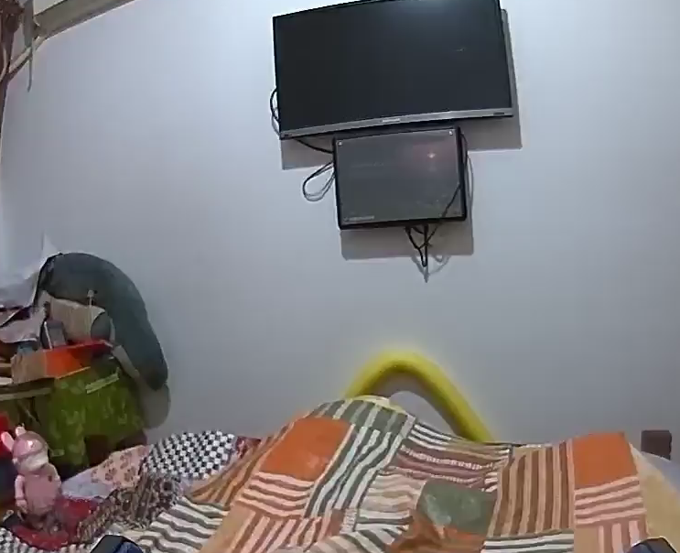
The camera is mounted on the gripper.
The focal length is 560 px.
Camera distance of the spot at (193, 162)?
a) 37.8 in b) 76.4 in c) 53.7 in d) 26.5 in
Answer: b
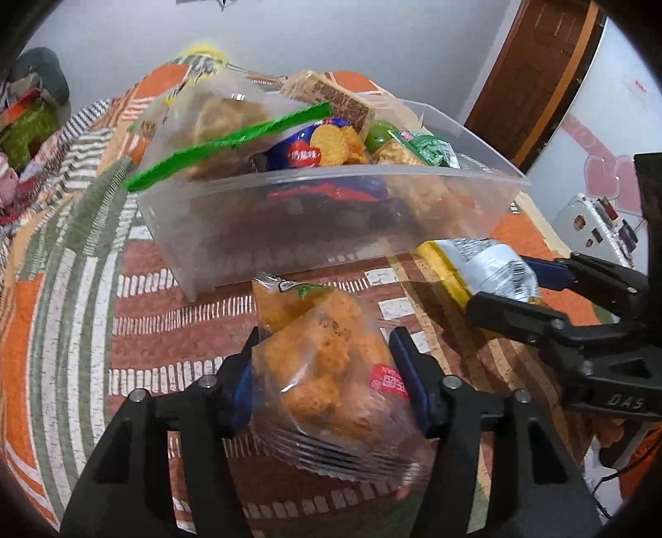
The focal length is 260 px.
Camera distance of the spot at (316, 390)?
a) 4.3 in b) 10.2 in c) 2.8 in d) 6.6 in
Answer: c
